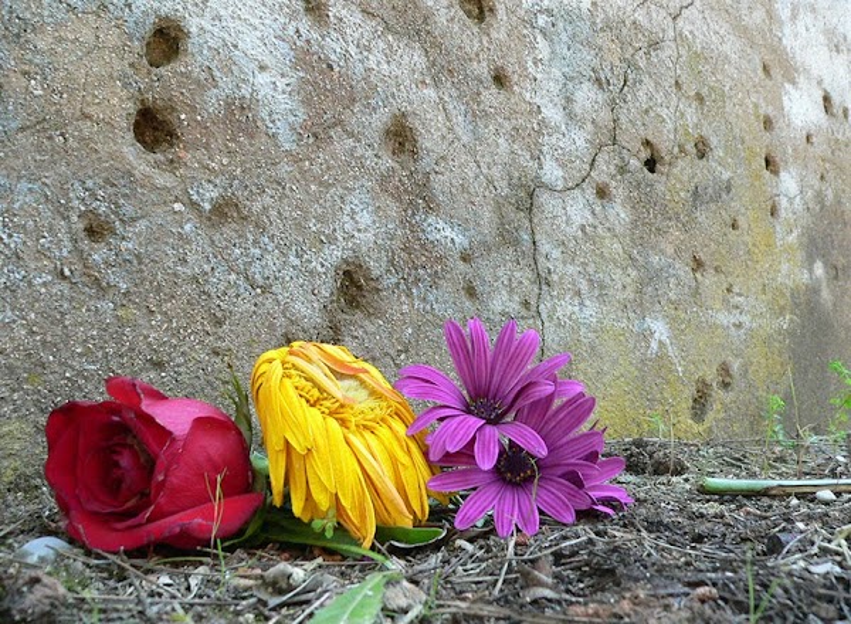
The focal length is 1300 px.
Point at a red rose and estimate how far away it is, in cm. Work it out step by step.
Position in the image: (146, 468)
Opposite edges: (47, 451), (263, 497)
Size in the image = √((263 − 47)² + (497 − 451)²) = 221 px
Real size ≈ 6.9 cm
Depth = focal length × real size ÷ size in the image = 1300 × 6.9 ÷ 221 = 40.6 cm
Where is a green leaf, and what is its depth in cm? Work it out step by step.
Position in the image: (312, 538)
Opposite edges: (265, 524), (386, 559)
Size in the image = √((386 − 265)² + (559 − 524)²) = 126 px
Real size ≈ 4.1 cm
Depth = focal length × real size ÷ size in the image = 1300 × 4.1 ÷ 126 = 42.3 cm
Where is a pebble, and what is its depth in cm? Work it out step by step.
Position in the image: (41, 550)
Opposite edges: (14, 556), (70, 545)
Size in the image = √((70 − 14)² + (556 − 545)²) = 57 px
Real size ≈ 1.7 cm
Depth = focal length × real size ÷ size in the image = 1300 × 1.7 ÷ 57 = 38.8 cm
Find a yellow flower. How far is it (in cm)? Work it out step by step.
Position in the image: (339, 440)
Opposite edges: (273, 351), (403, 525)
Size in the image = √((403 − 273)² + (525 − 351)²) = 217 px
Real size ≈ 7.1 cm
Depth = focal length × real size ÷ size in the image = 1300 × 7.1 ÷ 217 = 42.5 cm
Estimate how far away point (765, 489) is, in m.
0.50
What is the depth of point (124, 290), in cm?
50.0
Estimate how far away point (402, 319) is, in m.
0.59
